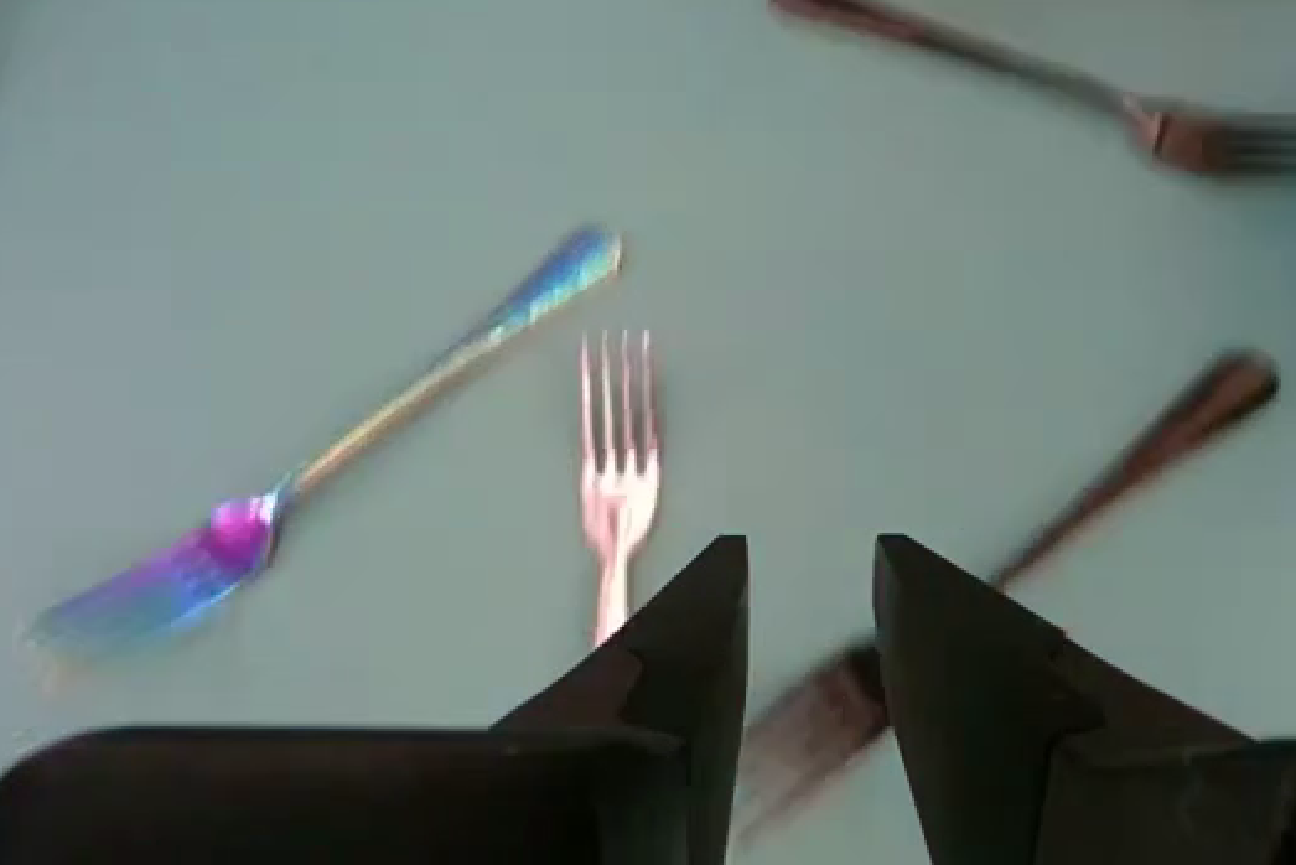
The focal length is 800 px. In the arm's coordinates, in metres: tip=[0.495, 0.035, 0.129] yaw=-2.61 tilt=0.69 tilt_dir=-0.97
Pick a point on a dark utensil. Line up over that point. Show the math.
Dark utensil: at (821, 724)
Spot straight below the gripper: (798, 642)
Offset right in the image: about 0.006 m
Offset up in the image: about -0.022 m
Image right, in the arm's axes = (cos(yaw), sin(yaw)) = (cos(-2.61), sin(-2.61)) = (-0.862, -0.507)
Image up, in the arm's axes = (-sin(yaw), cos(yaw)) = (0.507, -0.862)
Move = offset right * image right + offset up * image up = 0.006 * (-0.862, -0.507) + (-0.022) * (0.507, -0.862) = (-0.016, 0.016) m
Goal = tip + move = (0.495, 0.035) + (-0.016, 0.016) = (0.479, 0.051) m
Length of the move = sqrt((-0.016)^2 + 0.016^2) = 0.023 m
Lined up already (within 0.02 m)? 0.023 >= 0.02, so no
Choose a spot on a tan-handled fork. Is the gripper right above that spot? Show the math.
Tan-handled fork: at (618, 484)
Spot straight below the gripper: (798, 642)
Offset right in the image: about -0.053 m
Offset up in the image: about 0.048 m
Image right, in the arm's axes = (cos(yaw), sin(yaw)) = (cos(-2.61), sin(-2.61)) = (-0.862, -0.507)
Image up, in the arm's axes = (-sin(yaw), cos(yaw)) = (0.507, -0.862)
Move = offset right * image right + offset up * image up = -0.053 * (-0.862, -0.507) + 0.048 * (0.507, -0.862) = (0.070, -0.015) m
Goal = tip + move = (0.495, 0.035) + (0.070, -0.015) = (0.565, 0.020) m
Length of the move = sqrt(0.070^2 + (-0.015)^2) = 0.072 m
Lined up (within 0.02 m)? 0.072 >= 0.02, so no
